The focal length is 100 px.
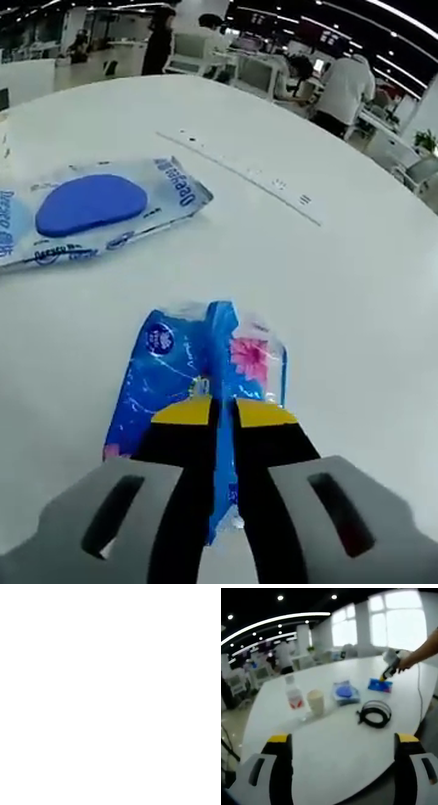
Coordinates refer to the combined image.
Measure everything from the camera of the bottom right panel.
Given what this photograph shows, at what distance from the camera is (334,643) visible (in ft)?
13.781

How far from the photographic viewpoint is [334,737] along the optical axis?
0.282m

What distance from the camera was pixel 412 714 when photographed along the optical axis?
0.927 feet

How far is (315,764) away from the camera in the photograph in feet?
0.684

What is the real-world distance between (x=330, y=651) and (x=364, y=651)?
1.677m

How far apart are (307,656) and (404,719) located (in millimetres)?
3248

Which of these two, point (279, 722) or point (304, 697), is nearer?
point (279, 722)

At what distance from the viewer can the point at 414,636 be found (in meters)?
1.301

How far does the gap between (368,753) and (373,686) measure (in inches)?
15.16

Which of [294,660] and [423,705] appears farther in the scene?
[294,660]

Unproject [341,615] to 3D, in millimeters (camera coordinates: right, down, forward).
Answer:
(391, -3408, 3074)

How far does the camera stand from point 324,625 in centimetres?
432.4

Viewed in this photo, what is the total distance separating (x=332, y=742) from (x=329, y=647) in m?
5.134

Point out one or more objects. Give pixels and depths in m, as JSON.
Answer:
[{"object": "red label", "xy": [294, 695], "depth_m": 0.308}]

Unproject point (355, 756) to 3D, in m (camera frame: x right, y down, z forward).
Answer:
(0.061, 0.155, 0.213)

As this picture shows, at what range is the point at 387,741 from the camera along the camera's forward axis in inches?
8.94

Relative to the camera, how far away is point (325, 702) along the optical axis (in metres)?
0.454
